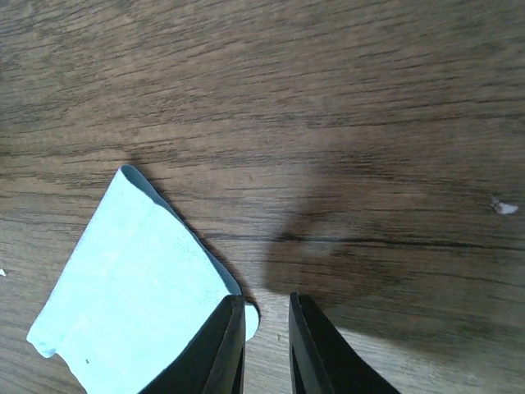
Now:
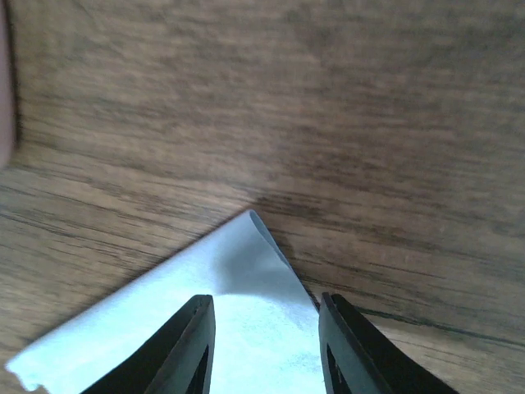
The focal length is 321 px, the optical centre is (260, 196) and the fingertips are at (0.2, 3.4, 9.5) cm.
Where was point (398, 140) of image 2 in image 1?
[205, 66]
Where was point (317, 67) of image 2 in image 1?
[132, 25]
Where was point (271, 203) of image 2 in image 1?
[142, 156]
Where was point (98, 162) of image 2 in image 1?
[35, 157]
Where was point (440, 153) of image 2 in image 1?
[240, 66]
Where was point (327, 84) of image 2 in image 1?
[143, 36]
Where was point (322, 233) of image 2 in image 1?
[183, 171]
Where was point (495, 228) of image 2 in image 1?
[309, 124]
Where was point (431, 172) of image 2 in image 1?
[240, 86]
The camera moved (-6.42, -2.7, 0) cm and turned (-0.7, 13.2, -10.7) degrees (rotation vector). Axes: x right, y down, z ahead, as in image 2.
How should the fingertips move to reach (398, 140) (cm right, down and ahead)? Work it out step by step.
In image 1: (205, 66)
Lens distortion: small
With the camera's turn undone = (205, 66) rotated by (0.7, -13.2, 10.7) degrees = (152, 38)
Shift in x = 152 - 398 = -246 px
Pixels from centre = 152 - 260 = -108 px
Depth = (focal length · move right - pixels from centre · move ahead) / shift = (321 · (-6.42) - (-108) · 0) / (-246) = (-2060.82 - 0) / (-246) = -2060.82 / (-246) = 8.4 cm
Right of the camera = (x - centre x) · depth / focal length = (398 - 260) · 8.4 / 321 = 3.6 cm
Down from the camera = (y - centre y) · depth / focal length = (140 - 196) · 8.4 / 321 = -1.5 cm
From the fingertips = (right, down, depth) - fingertips = (3.6, -1.5, 8.4) - (0.2, 3.4, 9.5) = (3.4, -4.9, -1.1) cm
Is that point where the fingertips would close? no
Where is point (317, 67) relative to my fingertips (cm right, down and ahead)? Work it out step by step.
In image 1: (132, 25)
Lens distortion: small
With the camera's turn undone = (132, 25) rotated by (0.7, -13.2, 10.7) degrees = (76, -32)
Shift in x = 76 - 317 = -241 px
Pixels from centre = 76 - 260 = -184 px
Depth = (focal length · move right - pixels from centre · move ahead) / shift = (321 · (-6.42) - (-184) · 0) / (-241) = (-2060.82 - 0) / (-241) = -2060.82 / (-241) = 8.6 cm
Right of the camera = (x - centre x) · depth / focal length = (317 - 260) · 8.6 / 321 = 1.5 cm
Down from the camera = (y - centre y) · depth / focal length = (67 - 196) · 8.6 / 321 = -3.5 cm
From the fingertips = (right, down, depth) - fingertips = (1.5, -3.5, 8.6) - (0.2, 3.4, 9.5) = (1.3, -6.9, -0.9) cm
Is that point where the fingertips would close? no
